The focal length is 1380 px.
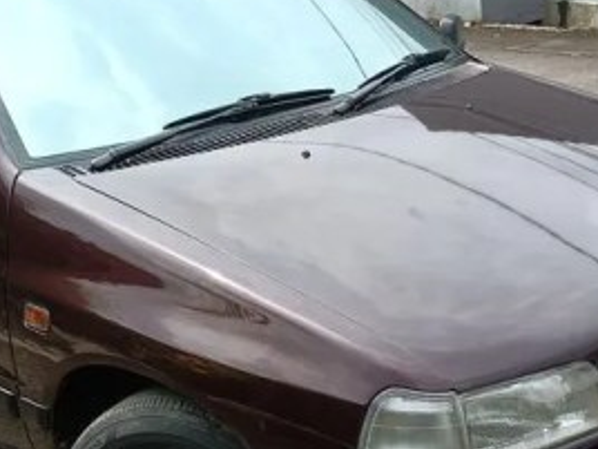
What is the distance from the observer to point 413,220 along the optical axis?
2957 millimetres

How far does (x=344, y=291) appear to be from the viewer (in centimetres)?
271

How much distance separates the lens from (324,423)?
2564mm

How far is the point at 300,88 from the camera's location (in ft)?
11.8

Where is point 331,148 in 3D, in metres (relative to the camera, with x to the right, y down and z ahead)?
(0.08, -0.18, 3.30)

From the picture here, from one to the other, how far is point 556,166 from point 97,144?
108 cm

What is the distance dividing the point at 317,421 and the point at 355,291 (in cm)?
28

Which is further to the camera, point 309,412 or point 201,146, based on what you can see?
point 201,146

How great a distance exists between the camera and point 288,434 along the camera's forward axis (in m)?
2.61

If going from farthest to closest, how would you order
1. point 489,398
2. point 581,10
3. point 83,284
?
point 581,10 > point 83,284 > point 489,398

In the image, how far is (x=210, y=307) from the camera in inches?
108

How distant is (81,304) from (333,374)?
0.69 meters

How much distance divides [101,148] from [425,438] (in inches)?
46.6

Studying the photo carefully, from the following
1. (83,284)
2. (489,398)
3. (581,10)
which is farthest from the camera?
(581,10)

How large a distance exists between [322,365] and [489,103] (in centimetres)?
130

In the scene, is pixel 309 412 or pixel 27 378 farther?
pixel 27 378

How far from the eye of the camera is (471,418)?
2512mm

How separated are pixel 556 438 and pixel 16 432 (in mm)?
1402

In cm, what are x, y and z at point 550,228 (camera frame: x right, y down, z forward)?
(53, 1, 295)

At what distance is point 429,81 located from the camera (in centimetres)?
383

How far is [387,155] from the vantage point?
10.7 feet

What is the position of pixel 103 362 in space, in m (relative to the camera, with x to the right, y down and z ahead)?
(-0.42, 0.30, 2.96)
